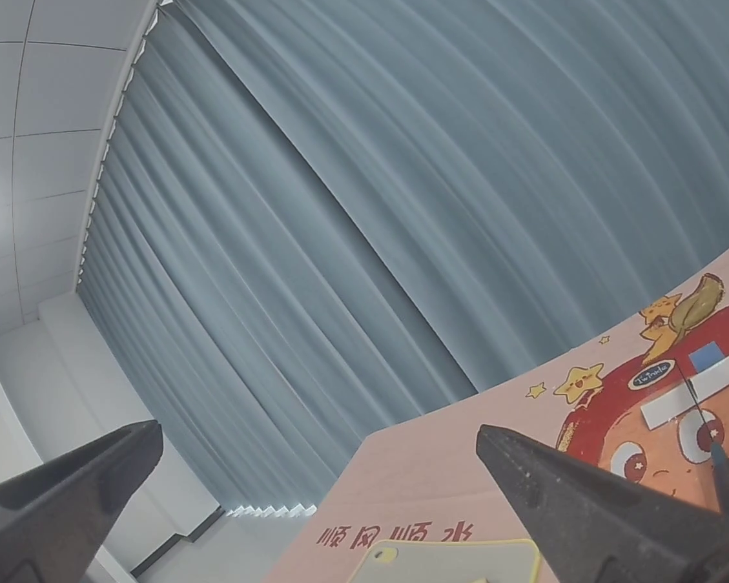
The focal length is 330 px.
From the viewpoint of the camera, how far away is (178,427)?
263.1cm

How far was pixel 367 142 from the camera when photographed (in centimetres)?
104.4

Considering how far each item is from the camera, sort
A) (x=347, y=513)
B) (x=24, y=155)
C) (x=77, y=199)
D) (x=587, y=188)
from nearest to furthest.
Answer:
(x=347, y=513), (x=587, y=188), (x=24, y=155), (x=77, y=199)

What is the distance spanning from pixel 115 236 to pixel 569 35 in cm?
280.6

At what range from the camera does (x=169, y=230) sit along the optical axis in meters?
1.702

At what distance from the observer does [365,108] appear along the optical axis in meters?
1.053

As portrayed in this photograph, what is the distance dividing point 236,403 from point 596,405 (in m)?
2.010

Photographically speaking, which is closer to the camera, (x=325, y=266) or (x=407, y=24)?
(x=407, y=24)

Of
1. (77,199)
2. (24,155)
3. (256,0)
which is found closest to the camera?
(256,0)

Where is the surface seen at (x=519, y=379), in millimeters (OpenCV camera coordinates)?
(289, 164, 598)

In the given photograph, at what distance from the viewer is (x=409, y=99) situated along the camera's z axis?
3.073 feet

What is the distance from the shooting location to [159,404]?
104.77 inches

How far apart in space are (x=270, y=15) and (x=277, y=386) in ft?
5.735

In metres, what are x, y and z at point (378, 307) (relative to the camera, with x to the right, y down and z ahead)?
(0.053, 0.061, 1.251)

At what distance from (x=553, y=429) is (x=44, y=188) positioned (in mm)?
2865

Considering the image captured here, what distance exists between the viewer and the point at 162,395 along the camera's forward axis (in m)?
2.551

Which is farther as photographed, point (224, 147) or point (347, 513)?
point (224, 147)

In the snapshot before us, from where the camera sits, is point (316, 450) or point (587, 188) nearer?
point (587, 188)

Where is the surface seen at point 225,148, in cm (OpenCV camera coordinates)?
(-60.0, -62.3, 129.7)

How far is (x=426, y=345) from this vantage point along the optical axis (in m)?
1.213

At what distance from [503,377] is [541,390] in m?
0.654

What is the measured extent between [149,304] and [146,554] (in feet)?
8.544

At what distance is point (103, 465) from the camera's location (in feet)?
0.196
